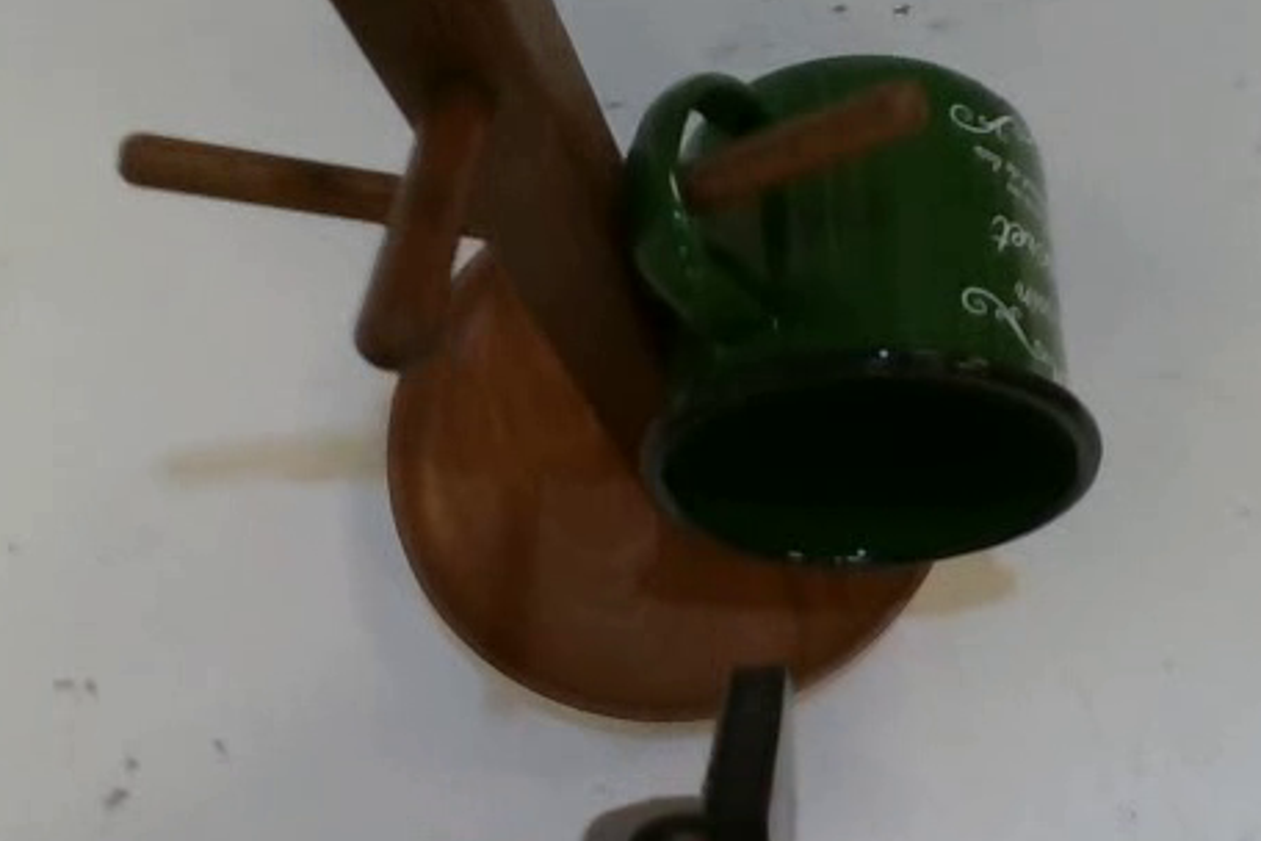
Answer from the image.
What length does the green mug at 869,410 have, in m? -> 0.109 m
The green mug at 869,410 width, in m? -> 0.075 m
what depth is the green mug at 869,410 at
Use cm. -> 36.1 cm
